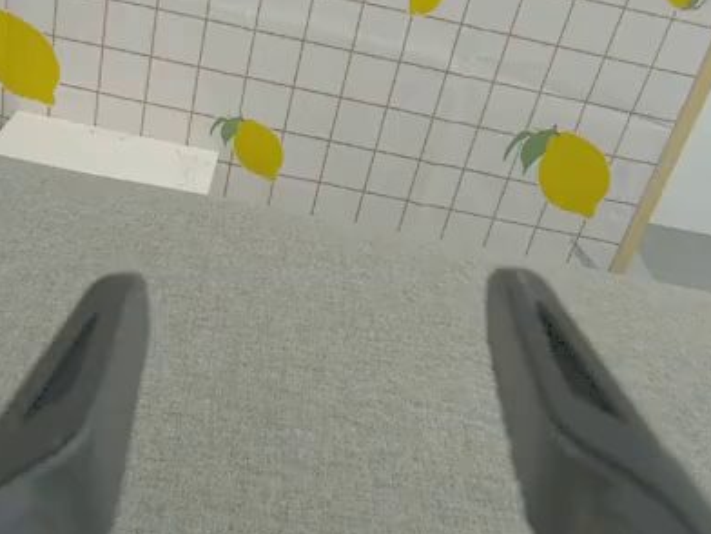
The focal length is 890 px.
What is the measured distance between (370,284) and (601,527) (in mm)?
302

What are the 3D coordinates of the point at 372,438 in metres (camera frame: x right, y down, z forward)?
(0.005, 0.055, 0.294)

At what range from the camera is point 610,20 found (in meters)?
0.86

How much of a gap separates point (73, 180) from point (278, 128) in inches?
20.34

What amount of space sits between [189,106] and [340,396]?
64.5cm

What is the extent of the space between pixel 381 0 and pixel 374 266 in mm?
511

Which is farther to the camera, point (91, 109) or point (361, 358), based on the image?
point (91, 109)

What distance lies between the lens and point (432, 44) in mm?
867

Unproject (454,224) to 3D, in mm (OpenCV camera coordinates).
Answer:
(103, -48, 964)

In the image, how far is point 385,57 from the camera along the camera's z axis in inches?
34.38

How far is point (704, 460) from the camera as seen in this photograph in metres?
0.33

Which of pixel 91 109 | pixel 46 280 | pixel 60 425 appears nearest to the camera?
pixel 60 425

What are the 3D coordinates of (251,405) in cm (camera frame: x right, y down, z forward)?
(-3.5, 4.5, 29.3)

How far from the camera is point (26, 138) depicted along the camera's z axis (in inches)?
33.75

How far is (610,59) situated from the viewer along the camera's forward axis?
34.66 inches

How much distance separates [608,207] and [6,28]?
2.121 ft

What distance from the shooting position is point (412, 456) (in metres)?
0.29

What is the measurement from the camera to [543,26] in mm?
860

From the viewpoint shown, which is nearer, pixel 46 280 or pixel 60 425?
pixel 60 425

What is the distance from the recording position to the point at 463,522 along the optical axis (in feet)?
0.90

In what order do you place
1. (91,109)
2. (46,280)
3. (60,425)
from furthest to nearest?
(91,109) → (46,280) → (60,425)

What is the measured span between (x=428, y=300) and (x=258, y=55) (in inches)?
21.62
